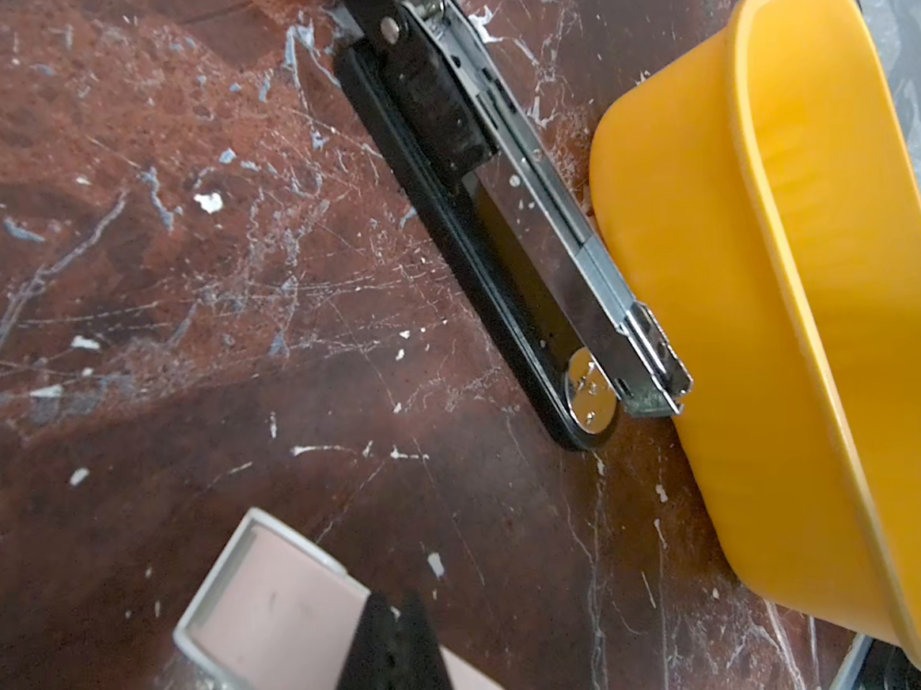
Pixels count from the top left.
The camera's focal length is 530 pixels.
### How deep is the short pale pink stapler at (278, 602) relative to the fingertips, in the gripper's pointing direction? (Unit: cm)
around 0.8 centimetres

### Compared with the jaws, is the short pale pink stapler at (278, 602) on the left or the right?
left

